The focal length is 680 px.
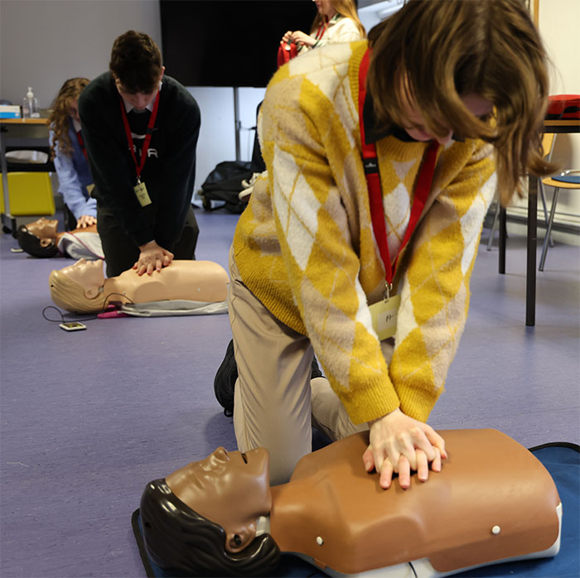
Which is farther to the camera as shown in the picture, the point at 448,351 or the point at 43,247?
the point at 43,247

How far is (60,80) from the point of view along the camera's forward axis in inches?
259

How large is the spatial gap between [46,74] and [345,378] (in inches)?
251

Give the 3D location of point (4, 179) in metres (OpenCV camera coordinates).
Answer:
(-2.24, -0.86, 5.33)

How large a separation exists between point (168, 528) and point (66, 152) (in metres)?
3.86

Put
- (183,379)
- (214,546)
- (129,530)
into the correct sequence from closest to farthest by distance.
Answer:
(214,546) < (129,530) < (183,379)

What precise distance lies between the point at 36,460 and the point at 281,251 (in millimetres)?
765

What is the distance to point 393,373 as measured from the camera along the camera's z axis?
44.4 inches

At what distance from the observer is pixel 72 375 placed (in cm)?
210

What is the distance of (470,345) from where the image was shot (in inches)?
91.7

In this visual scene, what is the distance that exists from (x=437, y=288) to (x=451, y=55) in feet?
1.46

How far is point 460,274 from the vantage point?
3.81ft

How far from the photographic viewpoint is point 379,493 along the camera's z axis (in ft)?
3.32

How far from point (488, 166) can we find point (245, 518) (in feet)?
2.28

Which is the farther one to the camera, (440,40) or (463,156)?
(463,156)

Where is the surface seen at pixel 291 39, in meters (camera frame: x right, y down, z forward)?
(0.01, -1.41, 3.84)

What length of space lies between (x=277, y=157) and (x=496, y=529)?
65cm

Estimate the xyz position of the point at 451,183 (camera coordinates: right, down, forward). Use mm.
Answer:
(271, -177, 1144)

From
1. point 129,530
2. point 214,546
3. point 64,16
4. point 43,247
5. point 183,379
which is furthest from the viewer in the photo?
point 64,16

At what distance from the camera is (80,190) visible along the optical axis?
4512mm

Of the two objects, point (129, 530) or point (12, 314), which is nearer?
point (129, 530)

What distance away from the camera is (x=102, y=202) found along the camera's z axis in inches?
119

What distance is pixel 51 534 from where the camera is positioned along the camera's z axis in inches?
48.6
